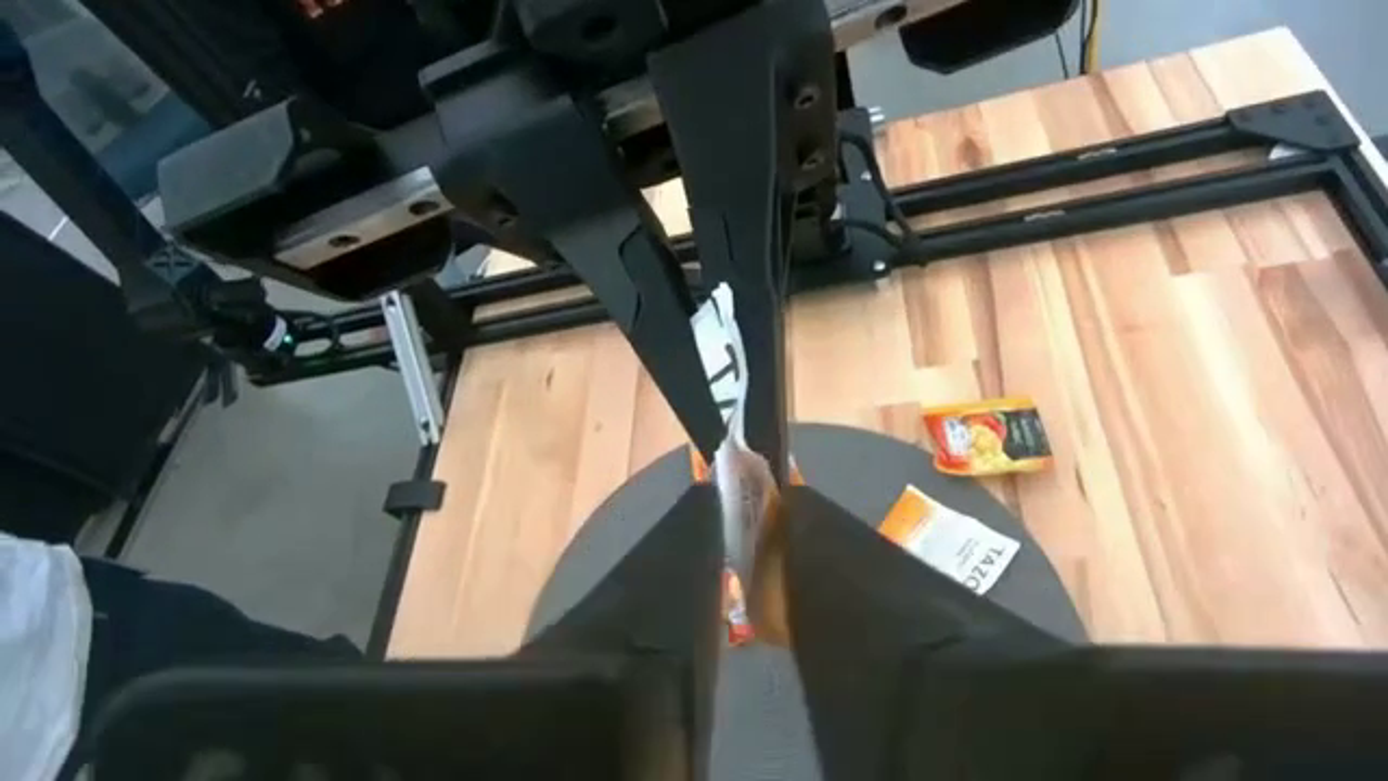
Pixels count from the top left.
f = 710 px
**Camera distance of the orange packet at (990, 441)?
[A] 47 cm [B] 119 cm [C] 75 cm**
A

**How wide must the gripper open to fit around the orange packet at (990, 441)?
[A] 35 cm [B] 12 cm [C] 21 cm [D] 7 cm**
D

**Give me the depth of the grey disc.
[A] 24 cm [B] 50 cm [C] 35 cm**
B

